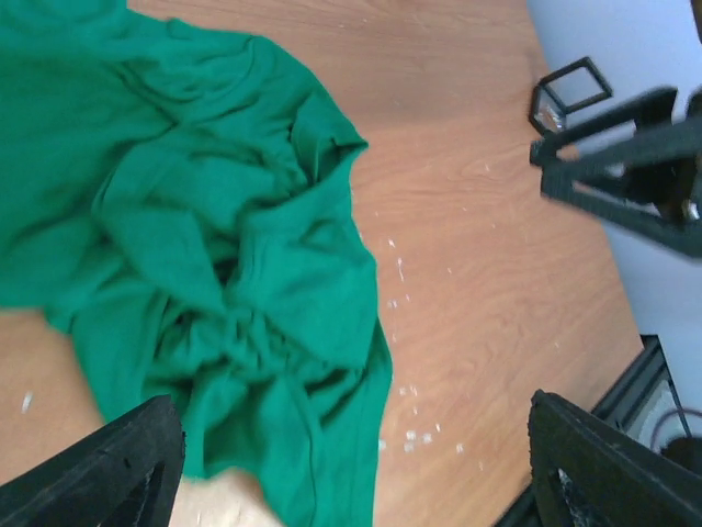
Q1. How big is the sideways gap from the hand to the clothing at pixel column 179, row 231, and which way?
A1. 0.094 meters left

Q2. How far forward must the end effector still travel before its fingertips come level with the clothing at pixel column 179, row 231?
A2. approx. 0.145 meters

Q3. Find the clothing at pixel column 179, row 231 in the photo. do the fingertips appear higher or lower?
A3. lower

